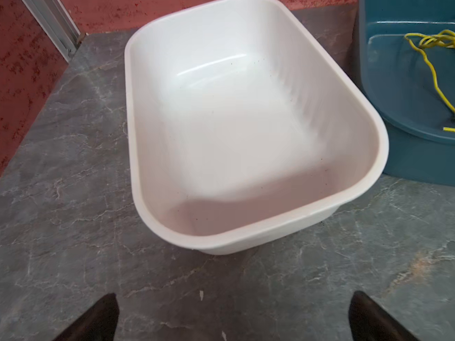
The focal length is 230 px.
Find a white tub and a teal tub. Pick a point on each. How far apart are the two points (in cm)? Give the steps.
White tub: at (367, 125), depth ≈ 15.3 cm
Teal tub: at (442, 167), depth ≈ 16.2 cm
Gap in the image plane ≈ 6.3 cm
Depth gap = 16.2 − 15.3 = 0.9 cm
Distance = √(gap in the image plane² + depth gap²) = √(6.3² + 0.9²) = 6.4 cm
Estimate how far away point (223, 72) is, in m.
0.29
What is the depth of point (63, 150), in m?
0.26
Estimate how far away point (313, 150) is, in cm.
21.2
